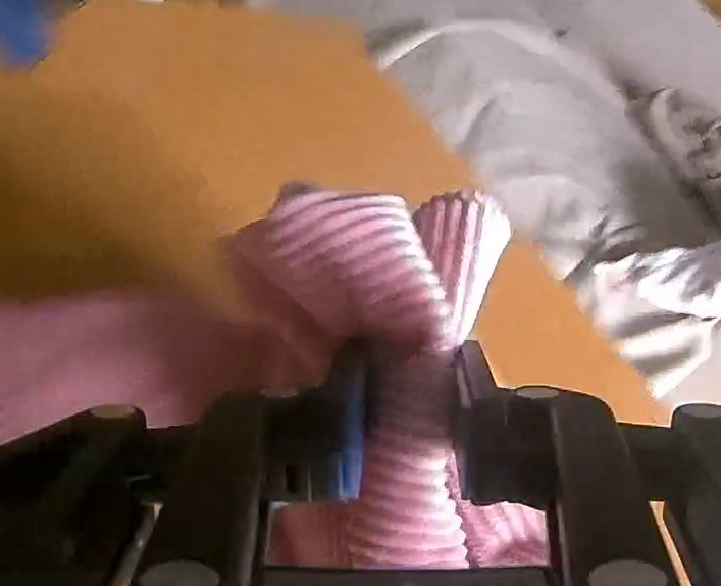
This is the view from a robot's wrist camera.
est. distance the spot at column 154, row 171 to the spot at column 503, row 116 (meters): 0.85
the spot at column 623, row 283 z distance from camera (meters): 0.98
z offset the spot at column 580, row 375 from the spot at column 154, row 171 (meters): 0.13
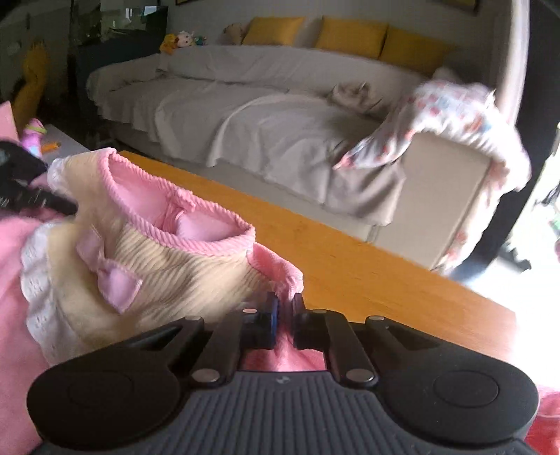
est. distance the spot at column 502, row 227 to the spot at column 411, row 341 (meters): 1.28
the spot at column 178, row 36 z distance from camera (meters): 1.58
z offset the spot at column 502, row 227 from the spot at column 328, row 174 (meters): 0.17
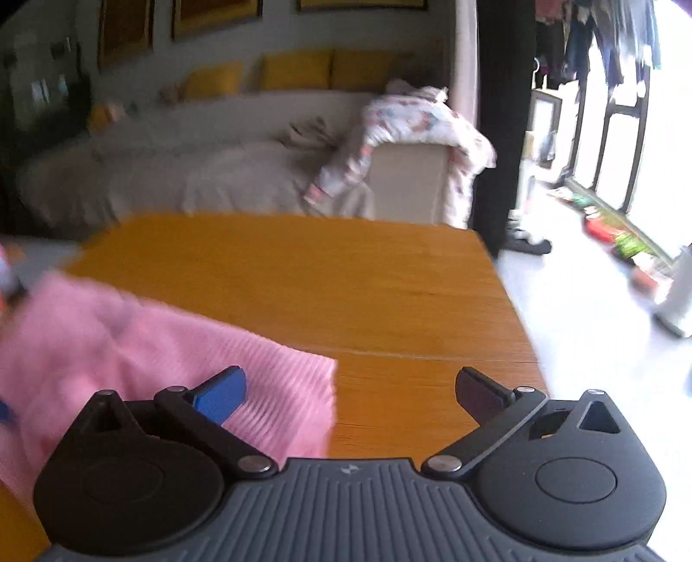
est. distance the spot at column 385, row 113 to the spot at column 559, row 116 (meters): 3.49
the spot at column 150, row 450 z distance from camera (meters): 0.05
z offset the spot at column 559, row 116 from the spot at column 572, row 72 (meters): 1.23
